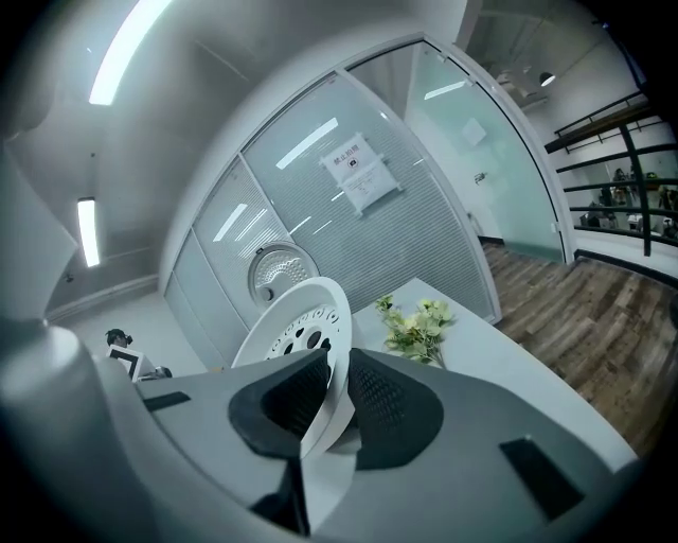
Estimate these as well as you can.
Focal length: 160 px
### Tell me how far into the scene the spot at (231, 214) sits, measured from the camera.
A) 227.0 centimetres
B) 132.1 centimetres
B) 132.1 centimetres

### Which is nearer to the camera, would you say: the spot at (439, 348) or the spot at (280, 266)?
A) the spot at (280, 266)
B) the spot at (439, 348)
B) the spot at (439, 348)

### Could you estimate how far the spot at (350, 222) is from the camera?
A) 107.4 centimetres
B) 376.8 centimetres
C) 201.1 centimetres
A) 107.4 centimetres

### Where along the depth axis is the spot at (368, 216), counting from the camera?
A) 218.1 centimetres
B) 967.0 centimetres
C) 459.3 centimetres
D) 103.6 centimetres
D) 103.6 centimetres

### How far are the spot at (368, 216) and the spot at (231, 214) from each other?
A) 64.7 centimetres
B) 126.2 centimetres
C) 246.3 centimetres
B) 126.2 centimetres

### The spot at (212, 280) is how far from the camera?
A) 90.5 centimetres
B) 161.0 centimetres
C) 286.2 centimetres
B) 161.0 centimetres

